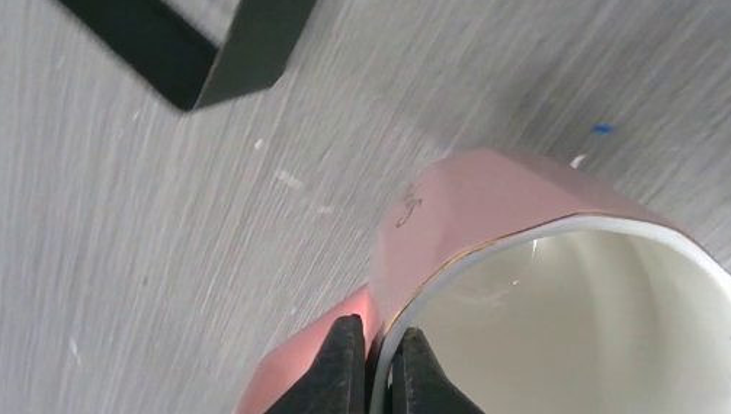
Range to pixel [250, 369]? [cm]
42
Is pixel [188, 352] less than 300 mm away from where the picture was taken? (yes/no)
no
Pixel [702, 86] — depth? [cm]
23
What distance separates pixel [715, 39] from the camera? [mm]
220
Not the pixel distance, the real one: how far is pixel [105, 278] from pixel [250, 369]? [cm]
13
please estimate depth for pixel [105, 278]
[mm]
467
